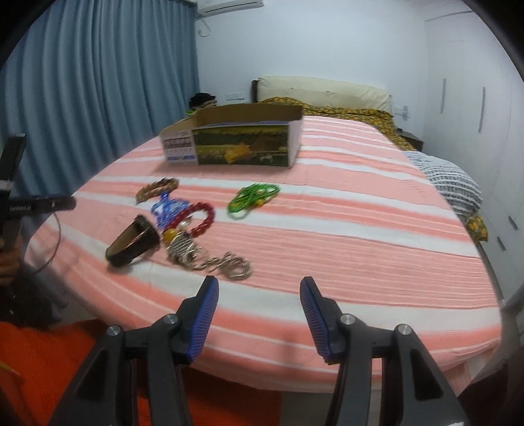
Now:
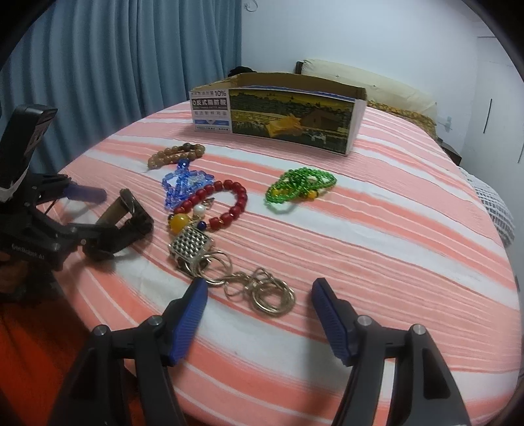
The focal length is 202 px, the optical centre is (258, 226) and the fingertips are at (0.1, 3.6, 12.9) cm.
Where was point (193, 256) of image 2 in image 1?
[183, 253]
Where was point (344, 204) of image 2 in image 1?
[285, 205]
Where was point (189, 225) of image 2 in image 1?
[177, 235]
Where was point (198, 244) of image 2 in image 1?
[185, 245]
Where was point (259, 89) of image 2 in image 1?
[214, 127]
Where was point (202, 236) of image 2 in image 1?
[187, 240]
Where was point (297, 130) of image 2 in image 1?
[248, 154]
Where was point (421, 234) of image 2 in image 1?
[354, 214]
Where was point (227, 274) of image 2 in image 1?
[207, 260]
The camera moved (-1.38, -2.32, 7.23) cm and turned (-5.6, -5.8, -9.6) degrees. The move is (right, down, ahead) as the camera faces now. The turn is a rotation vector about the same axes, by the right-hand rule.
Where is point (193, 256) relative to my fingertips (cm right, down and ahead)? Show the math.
Same point in image 1: (183, 253)
Lens distortion: small
Without the rotation = (183, 253) rotated by (5.6, 5.8, 9.6) degrees = (204, 222)
Parallax in y = 222 - 256 = -34 px
Pixels from centre = 222 - 226 = -4 px
Depth = (focal length · move down - pixels from centre · move ahead) / parallax = (202 · (-2.32) - (-4) · 7.23) / (-34) = (-468.64 - (-28.92)) / (-34) = -439.72 / (-34) = 12.9 cm
Right of the camera ≈ -4.3 cm
Down from the camera ≈ 2.0 cm
Offset = (right, down, depth) - fingertips = (-4.3, 2.0, 12.9) - (0.1, 3.6, 12.9) = (-4.4, -1.6, 0.0) cm
Between the fingers? maybe
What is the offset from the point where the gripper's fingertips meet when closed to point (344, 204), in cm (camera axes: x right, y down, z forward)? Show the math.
Same point in image 1: (285, 205)
Lens distortion: too large to triangulate
Depth ≈ 17.8 cm
Right of the camera ≈ 8.2 cm
Down from the camera ≈ -2.0 cm
Offset = (right, down, depth) - fingertips = (8.2, -2.0, 17.8) - (0.1, 3.6, 12.9) = (8.1, -5.6, 4.9) cm
Between the fingers? no
